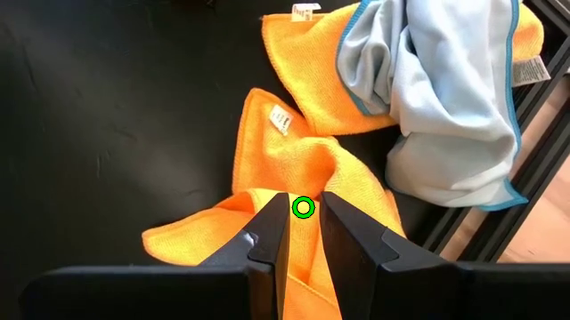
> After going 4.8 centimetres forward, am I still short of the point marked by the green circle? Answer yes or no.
Yes.
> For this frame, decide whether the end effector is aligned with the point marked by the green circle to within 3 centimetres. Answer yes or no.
No.
